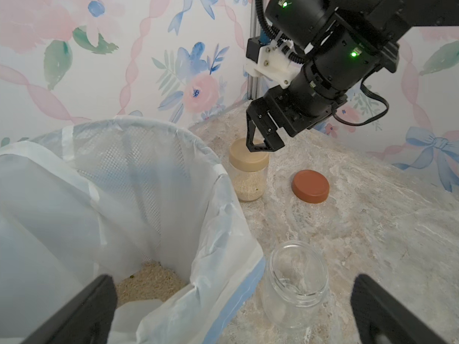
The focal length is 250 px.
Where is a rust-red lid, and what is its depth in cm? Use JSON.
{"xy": [310, 185], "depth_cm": 55.6}
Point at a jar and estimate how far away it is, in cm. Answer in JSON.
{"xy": [290, 304], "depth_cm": 31.6}
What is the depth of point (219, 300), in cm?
17.0
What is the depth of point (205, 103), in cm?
79.6
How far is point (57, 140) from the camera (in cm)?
26.1
